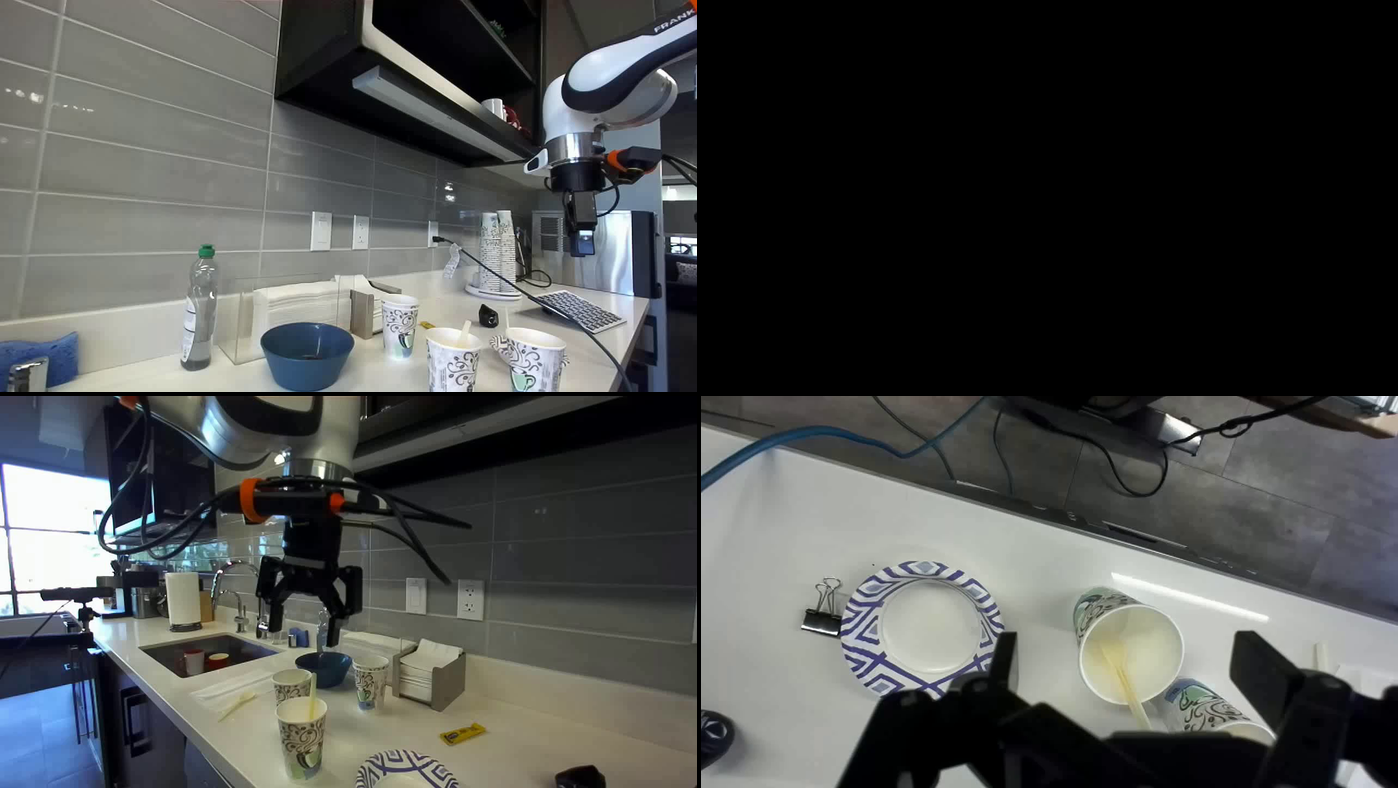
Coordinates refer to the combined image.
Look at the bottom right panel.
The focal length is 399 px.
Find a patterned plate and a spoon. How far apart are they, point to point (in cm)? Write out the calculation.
Patterned plate: pixel (930, 627), depth ≈ 41.1 cm
Spoon: pixel (1127, 684), depth ≈ 34.7 cm
Difference across the image ≈ 19.6 cm
Depth difference = 41.1 - 34.7 = 6.4 cm
Total distance = sqrt(difference across the image^2 + depth difference^2) = sqrt(19.6^2 + 6.4^2) = 20.6 cm
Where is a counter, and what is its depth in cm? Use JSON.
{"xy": [1038, 558], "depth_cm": 40.6}
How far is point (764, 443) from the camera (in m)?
0.344
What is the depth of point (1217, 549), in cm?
131.3
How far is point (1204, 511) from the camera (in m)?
1.270
